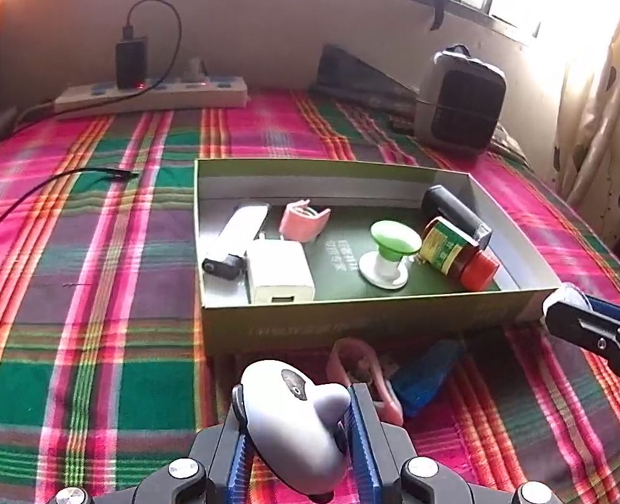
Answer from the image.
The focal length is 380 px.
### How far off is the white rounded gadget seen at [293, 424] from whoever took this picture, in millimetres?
95 millimetres

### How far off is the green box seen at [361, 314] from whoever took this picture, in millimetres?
181 millimetres

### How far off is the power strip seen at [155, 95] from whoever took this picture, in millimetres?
422 millimetres

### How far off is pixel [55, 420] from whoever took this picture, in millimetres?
134 millimetres

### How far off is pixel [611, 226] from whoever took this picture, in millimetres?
571 millimetres

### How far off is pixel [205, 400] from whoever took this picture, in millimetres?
160 millimetres

